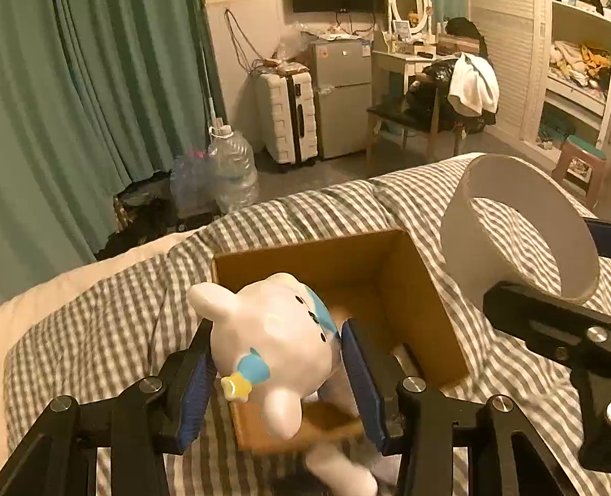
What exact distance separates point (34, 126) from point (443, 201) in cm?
127.5

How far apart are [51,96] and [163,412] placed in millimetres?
1385

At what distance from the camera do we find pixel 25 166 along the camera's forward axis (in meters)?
0.69

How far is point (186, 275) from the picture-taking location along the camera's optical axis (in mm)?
464

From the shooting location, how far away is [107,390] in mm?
326

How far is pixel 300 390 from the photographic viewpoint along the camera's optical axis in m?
0.10

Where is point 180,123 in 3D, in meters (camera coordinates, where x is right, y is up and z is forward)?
(-0.781, 0.784, 1.761)

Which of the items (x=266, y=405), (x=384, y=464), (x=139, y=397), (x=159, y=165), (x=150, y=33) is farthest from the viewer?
(x=159, y=165)

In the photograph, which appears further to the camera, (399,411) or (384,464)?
(384,464)

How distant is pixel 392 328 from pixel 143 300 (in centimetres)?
36.1

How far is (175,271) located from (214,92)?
1676 millimetres

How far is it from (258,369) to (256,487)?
0.897ft

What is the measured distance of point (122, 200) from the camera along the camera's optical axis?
1590 millimetres

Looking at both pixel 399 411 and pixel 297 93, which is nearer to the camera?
pixel 399 411

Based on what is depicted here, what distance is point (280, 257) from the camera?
324 millimetres

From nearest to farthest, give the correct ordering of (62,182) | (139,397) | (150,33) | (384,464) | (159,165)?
(139,397)
(384,464)
(62,182)
(150,33)
(159,165)

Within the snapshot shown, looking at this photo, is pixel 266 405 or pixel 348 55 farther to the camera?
pixel 348 55

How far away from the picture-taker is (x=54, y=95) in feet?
2.79

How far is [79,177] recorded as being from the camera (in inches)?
42.74

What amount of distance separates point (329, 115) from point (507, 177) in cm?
185.7

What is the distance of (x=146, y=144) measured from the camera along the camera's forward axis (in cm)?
176.1

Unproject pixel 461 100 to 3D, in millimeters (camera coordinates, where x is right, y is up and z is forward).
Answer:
(725, 661, 1197)

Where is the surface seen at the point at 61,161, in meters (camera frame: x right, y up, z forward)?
(-0.956, 0.342, 0.934)
